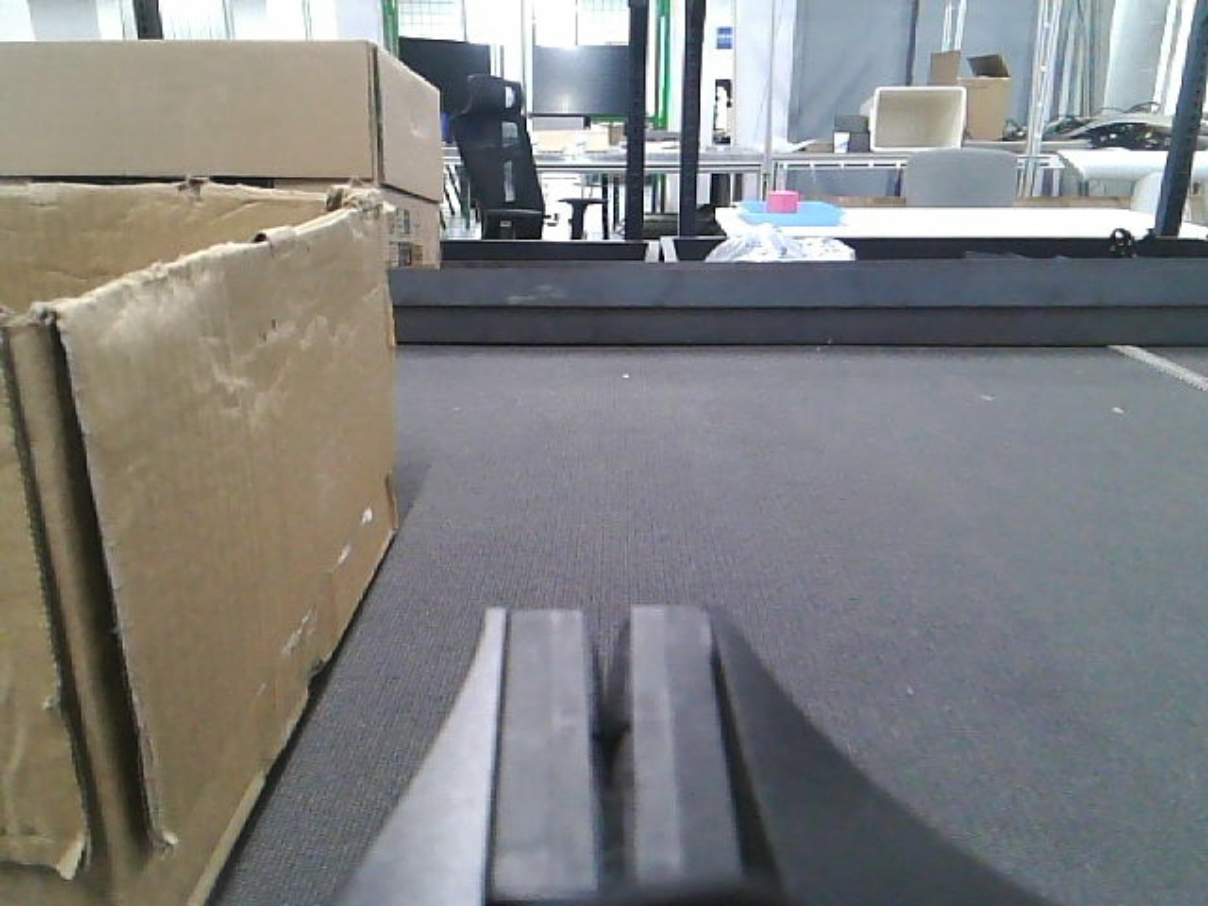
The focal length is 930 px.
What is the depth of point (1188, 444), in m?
0.656
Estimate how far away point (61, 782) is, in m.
0.221
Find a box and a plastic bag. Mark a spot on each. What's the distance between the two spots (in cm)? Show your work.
Box: pixel (199, 518), depth: about 26.6 cm
Plastic bag: pixel (823, 246), depth: about 164.8 cm
Gap across the image: about 60.9 cm
Depth gap = 164.8 - 26.6 = 138.2 cm
Total distance = sqrt(gap across the image^2 + depth gap^2) = sqrt(60.9^2 + 138.2^2) = 151.0 cm
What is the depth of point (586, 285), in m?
0.918
